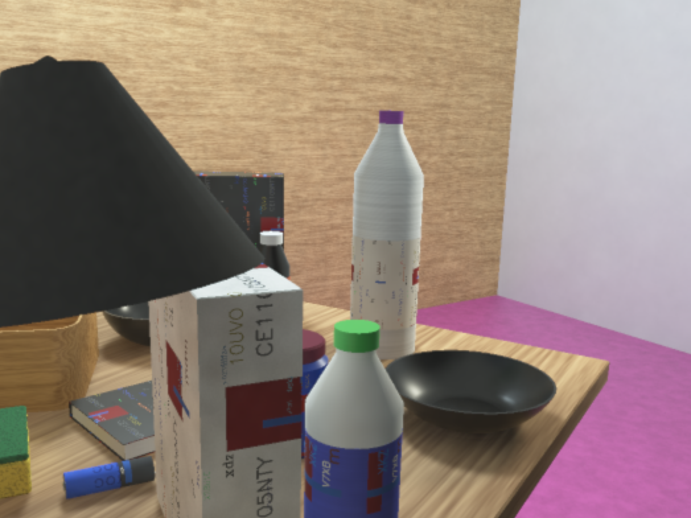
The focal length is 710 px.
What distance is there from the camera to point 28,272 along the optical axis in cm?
24.0

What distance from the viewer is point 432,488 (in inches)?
23.46

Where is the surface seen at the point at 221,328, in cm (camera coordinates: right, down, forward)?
(-6.9, 3.9, 39.3)

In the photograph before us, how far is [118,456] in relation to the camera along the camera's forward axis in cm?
63.5

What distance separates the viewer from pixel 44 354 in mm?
715

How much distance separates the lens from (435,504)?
572 mm

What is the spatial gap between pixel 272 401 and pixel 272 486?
56 mm

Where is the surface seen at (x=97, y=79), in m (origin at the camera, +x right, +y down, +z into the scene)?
(-0.097, -0.070, 0.279)

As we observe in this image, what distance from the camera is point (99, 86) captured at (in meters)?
0.278

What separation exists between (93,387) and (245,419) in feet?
1.460

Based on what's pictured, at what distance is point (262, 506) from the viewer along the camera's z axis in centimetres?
42.7

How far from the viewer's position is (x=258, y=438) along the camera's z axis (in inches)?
16.38

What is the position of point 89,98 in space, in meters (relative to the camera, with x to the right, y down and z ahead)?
(-0.097, -0.061, 0.271)

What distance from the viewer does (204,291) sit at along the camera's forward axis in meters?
0.398

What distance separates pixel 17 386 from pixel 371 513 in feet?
1.439

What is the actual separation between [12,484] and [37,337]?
183 mm
